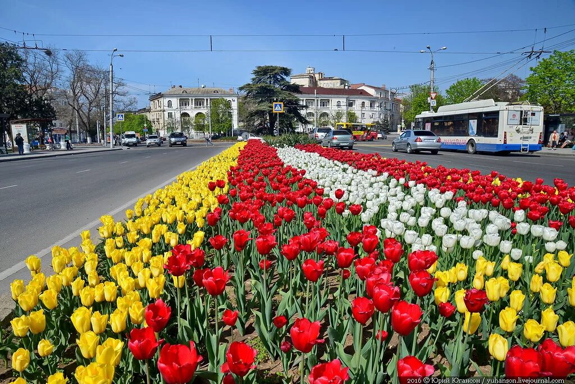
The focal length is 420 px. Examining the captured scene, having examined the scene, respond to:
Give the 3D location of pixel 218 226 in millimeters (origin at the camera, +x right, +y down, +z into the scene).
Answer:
(-753, 375, 4566)

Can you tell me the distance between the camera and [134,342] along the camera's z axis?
149 cm

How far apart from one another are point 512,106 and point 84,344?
26456 mm

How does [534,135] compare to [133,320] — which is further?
[534,135]

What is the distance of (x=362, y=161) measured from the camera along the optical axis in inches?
365

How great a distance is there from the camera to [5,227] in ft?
21.3

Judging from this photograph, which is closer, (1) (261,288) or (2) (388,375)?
(2) (388,375)

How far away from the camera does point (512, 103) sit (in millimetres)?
24297

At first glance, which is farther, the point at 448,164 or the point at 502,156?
the point at 502,156

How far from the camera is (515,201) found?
5.25 m

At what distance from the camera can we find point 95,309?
2545 mm

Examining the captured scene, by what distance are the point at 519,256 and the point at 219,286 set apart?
1.96 metres

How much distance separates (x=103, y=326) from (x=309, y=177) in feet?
18.7

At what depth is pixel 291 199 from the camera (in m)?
4.08

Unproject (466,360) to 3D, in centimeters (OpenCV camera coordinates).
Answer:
(84, 79, 197)

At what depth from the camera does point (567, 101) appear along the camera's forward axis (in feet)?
118

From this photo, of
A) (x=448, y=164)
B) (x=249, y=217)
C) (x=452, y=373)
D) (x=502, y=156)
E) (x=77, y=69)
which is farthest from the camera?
(x=77, y=69)

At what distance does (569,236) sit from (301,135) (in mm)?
22942

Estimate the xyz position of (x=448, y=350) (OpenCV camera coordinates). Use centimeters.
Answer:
(79, 78, 205)

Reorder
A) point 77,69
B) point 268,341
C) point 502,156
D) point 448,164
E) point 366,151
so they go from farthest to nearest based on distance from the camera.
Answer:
1. point 77,69
2. point 366,151
3. point 502,156
4. point 448,164
5. point 268,341

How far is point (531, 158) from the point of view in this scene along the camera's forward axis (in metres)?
23.3

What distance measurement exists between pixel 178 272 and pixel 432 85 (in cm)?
4051

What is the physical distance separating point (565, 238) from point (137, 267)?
139 inches
